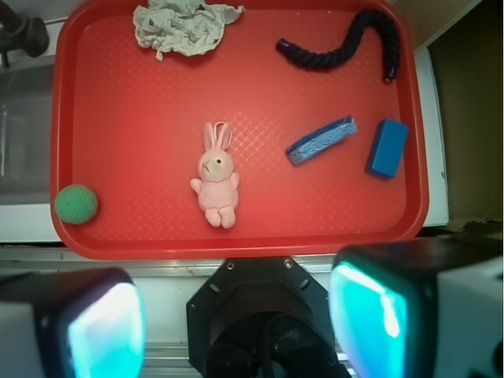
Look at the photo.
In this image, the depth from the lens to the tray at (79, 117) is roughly 28.2 cm.
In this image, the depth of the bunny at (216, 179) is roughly 25.4 cm.
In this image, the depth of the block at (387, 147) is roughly 27.6 cm.
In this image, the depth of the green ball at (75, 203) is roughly 25.1 cm.
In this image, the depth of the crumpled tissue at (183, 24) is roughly 26.7 cm.
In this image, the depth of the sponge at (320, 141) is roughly 26.2 cm.
